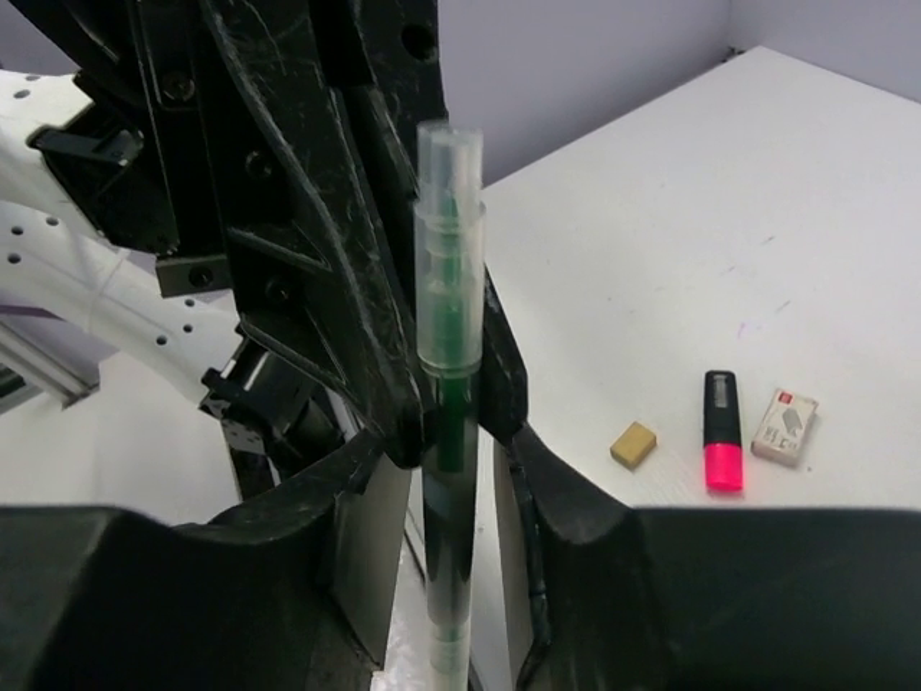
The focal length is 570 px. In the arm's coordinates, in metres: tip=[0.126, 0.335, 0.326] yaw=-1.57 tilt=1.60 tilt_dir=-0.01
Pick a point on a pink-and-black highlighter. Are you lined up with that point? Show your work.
Pink-and-black highlighter: at (721, 395)
Going straight down, the gripper lands at: (451, 413)
Offset right in the image ≈ 0.130 m
Offset up in the image ≈ 0.186 m
Image right, in the arm's axes = (cos(yaw), sin(yaw)) = (cos(-1.57), sin(-1.57)) = (0.001, -1.000)
Image up, in the arm's axes = (-sin(yaw), cos(yaw)) = (1.000, 0.001)
Move = offset right × image right + offset up × image up = 0.130 × (0.001, -1.000) + 0.186 × (1.000, 0.001) = (0.186, -0.130) m
Target = tip + move = (0.126, 0.335) + (0.186, -0.130) = (0.312, 0.205) m
Length of the move = √(0.186² + (-0.130)²) = 0.227 m
Lined up (within 0.02 m)? 0.227 ≥ 0.02, so no
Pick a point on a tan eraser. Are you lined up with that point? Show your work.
Tan eraser: at (635, 445)
Going straight down, the gripper lands at: (451, 413)
Offset right in the image ≈ 0.055 m
Offset up in the image ≈ 0.152 m (measured in the arm's xy plane; from this camera angle, the point appears below the landing spot)
Image right, in the arm's axes = (cos(yaw), sin(yaw)) = (cos(-1.57), sin(-1.57)) = (0.001, -1.000)
Image up, in the arm's axes = (-sin(yaw), cos(yaw)) = (1.000, 0.001)
Move = offset right × image right + offset up × image up = 0.055 × (0.001, -1.000) + 0.152 × (1.000, 0.001) = (0.152, -0.055) m
Target = tip + move = (0.126, 0.335) + (0.152, -0.055) = (0.278, 0.280) m
Length of the move = √(0.152² + (-0.055)²) = 0.162 m
Lined up (within 0.02 m)? 0.162 ≥ 0.02, so no
